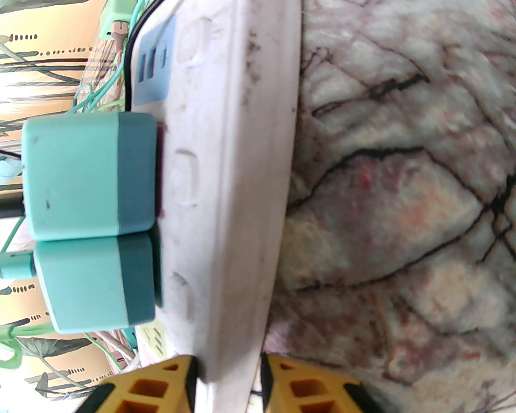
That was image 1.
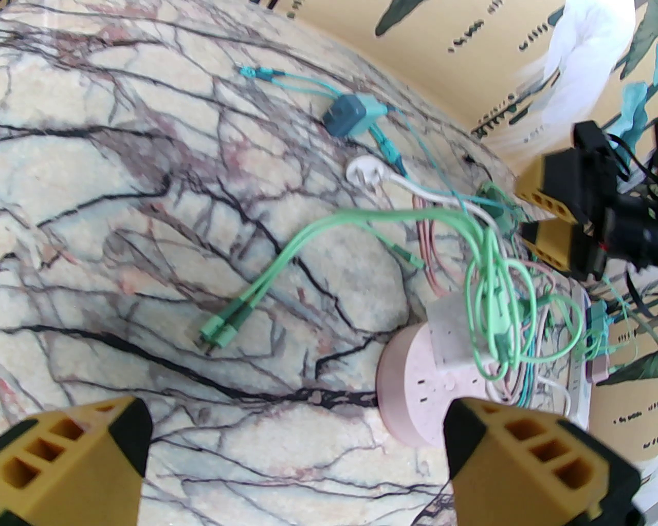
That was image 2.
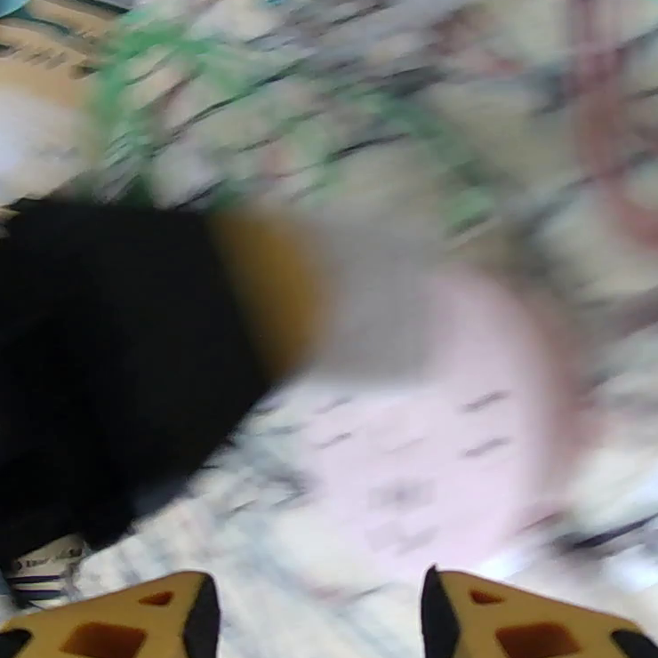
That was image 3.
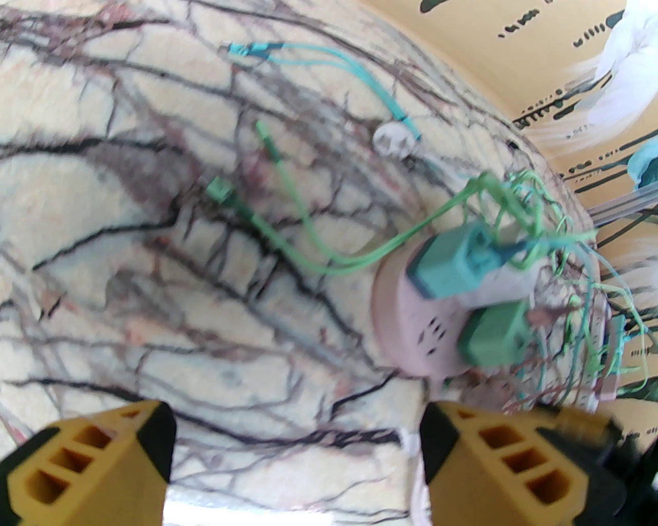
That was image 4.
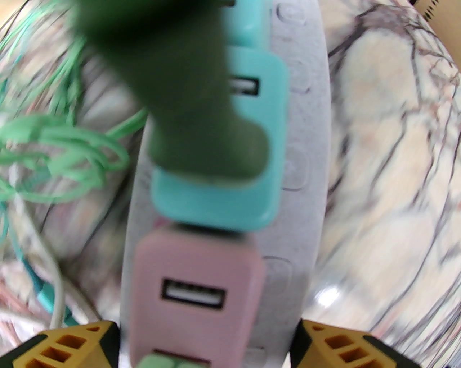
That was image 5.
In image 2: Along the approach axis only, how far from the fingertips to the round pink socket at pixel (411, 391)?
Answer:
about 7 centimetres
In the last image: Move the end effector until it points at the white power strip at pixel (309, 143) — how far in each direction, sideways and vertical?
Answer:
3 centimetres right, 6 centimetres up
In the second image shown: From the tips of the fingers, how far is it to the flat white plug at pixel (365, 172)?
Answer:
about 23 centimetres
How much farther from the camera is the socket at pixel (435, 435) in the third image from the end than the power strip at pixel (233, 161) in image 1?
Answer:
14 centimetres
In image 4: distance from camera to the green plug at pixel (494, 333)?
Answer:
about 18 centimetres
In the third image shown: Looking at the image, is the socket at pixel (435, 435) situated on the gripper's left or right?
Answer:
right
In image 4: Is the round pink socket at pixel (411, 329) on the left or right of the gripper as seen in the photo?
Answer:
right
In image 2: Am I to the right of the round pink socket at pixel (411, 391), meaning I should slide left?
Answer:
no
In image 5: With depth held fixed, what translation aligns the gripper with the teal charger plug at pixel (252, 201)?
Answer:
1 centimetre right, 5 centimetres up
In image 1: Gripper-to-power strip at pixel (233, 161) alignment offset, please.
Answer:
0 centimetres left, 6 centimetres up
